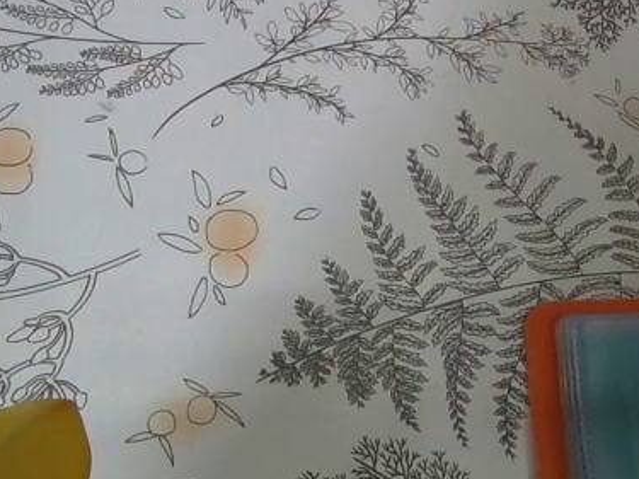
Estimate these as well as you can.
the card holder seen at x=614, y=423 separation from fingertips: 91 mm
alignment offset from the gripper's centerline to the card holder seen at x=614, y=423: 52 mm to the right, 53 mm down
